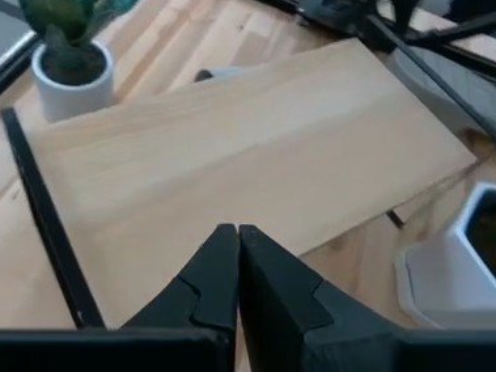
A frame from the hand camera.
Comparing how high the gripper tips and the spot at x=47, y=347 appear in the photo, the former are higher.
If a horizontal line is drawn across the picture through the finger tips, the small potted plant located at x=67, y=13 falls above it.
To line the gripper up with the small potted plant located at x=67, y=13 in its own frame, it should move 14.4 centimetres to the left and 6.0 centimetres up.
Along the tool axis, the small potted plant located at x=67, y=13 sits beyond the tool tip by 33.4 centimetres.
